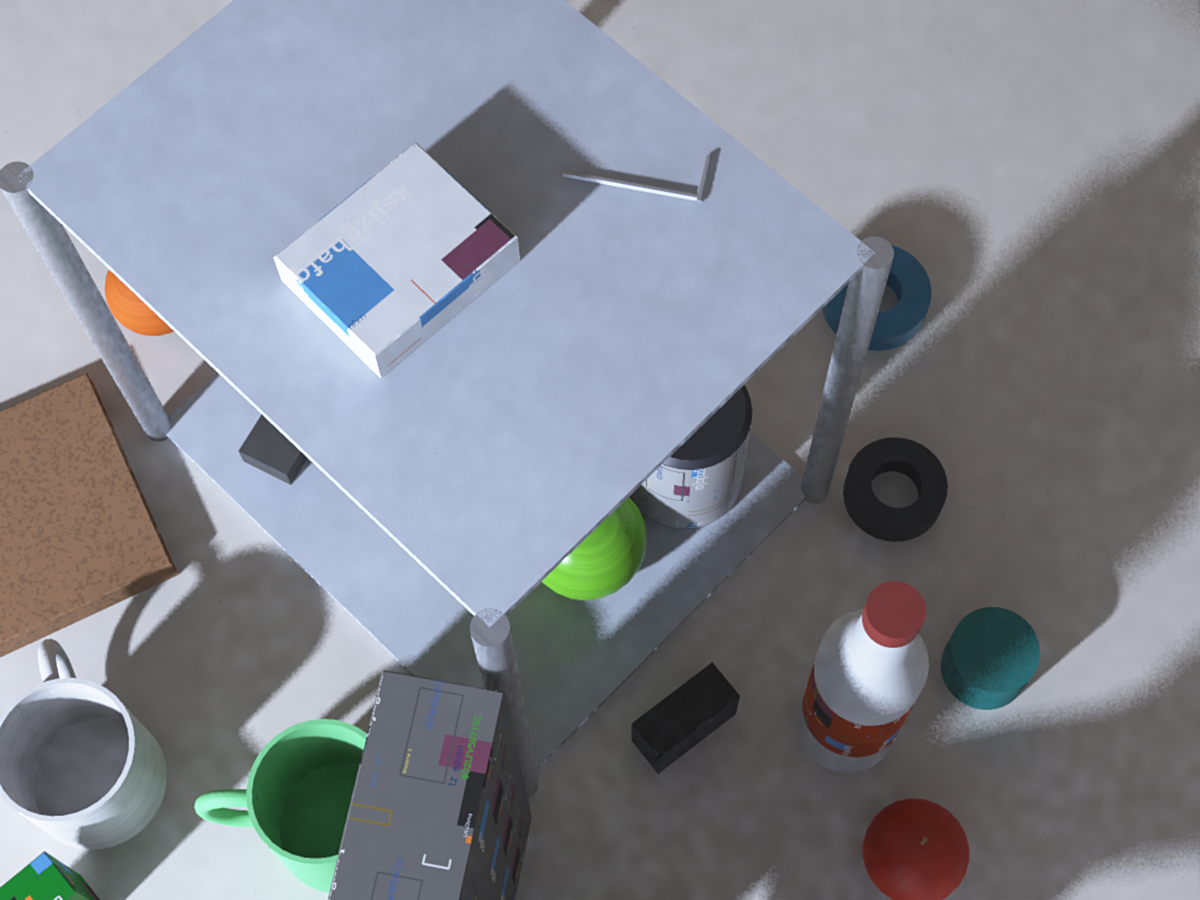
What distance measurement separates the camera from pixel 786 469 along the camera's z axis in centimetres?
123.3

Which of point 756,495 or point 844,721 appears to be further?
point 756,495

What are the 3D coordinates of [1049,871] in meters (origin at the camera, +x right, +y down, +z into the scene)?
(0.265, 0.249, 1.141)

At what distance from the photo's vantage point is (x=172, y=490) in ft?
4.063

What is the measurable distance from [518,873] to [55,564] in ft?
1.135

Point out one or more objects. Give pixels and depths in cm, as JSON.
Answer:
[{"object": "box", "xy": [398, 259], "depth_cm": 90.9}, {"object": "cylinder", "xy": [990, 658], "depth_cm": 114.9}]

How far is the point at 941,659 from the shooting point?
1188mm

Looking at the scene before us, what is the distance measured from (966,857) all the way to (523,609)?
305 millimetres

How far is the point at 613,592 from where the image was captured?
3.844 feet

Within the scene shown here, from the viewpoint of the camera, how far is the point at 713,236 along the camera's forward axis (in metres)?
0.940

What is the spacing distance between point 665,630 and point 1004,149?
1.372ft

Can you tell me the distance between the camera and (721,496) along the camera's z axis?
117.9cm

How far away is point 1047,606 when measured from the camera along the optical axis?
120.3cm

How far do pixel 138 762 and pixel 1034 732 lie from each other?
53.1 cm

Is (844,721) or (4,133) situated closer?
(844,721)

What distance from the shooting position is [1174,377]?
49.63 inches

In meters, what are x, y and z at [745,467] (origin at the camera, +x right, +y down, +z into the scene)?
(0.093, 0.011, 1.234)

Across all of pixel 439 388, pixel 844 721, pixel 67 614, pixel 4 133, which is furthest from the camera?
pixel 4 133
